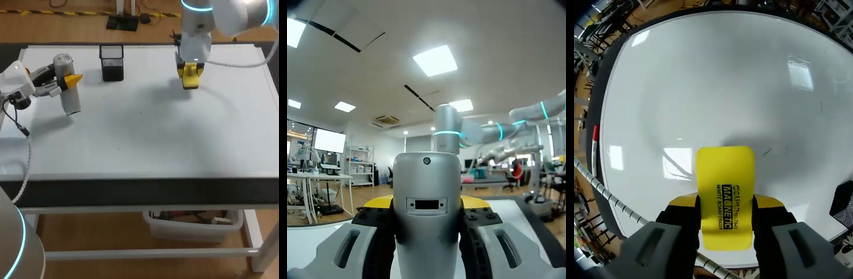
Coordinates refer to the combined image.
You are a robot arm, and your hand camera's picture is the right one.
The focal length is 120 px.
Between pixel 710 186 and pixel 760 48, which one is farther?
pixel 760 48

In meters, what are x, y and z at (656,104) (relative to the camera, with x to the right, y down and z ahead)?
(-0.092, -0.055, 0.175)

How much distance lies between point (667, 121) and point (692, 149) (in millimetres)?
55

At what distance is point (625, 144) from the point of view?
7.20 inches

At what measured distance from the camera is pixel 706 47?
166 millimetres

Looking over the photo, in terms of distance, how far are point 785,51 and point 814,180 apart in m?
0.233

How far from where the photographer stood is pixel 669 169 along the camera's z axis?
0.560 ft

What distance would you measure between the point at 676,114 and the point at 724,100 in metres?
0.071

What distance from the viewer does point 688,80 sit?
0.168 meters

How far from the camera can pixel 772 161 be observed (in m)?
0.152

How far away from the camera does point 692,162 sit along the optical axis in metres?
0.166

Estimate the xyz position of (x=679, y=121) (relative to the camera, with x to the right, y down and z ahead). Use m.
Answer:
(-0.050, -0.025, 0.169)

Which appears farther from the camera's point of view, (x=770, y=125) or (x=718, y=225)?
(x=770, y=125)

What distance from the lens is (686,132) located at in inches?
6.59

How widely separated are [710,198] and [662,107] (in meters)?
0.147

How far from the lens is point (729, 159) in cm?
9.5

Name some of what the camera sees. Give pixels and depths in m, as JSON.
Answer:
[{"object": "eraser", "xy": [724, 194], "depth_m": 0.091}, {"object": "whiteboard", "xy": [729, 87], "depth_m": 0.160}]
